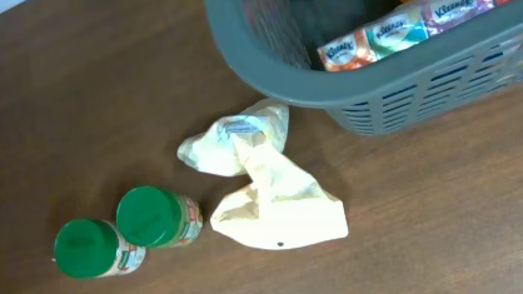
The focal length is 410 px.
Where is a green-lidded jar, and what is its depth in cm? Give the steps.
Pixel: (159, 219)
Edges: (116, 217), (200, 217)
Size in the image = 200 − 116 = 84 px
True size ≈ 9.2 cm
Distance = focal length × true size ÷ size in the image = 410 × 9.2 ÷ 84 = 44.9 cm
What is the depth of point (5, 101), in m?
0.602
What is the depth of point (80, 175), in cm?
55.8
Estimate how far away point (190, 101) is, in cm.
53.5
